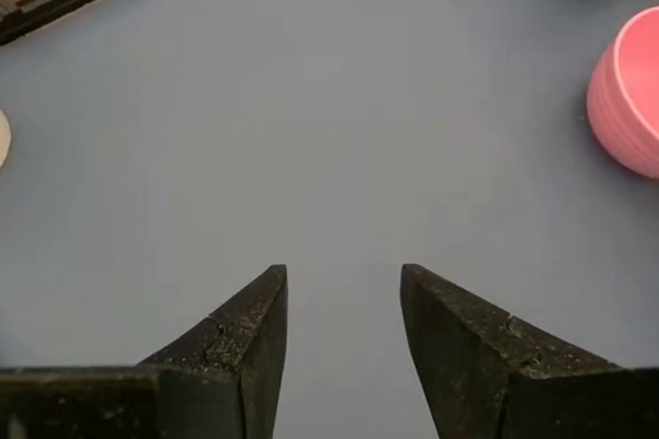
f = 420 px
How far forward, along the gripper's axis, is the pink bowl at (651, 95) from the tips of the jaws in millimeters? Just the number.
301
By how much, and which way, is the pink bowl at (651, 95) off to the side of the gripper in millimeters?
right: 309
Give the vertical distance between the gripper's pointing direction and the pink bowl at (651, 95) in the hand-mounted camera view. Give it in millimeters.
up: 24
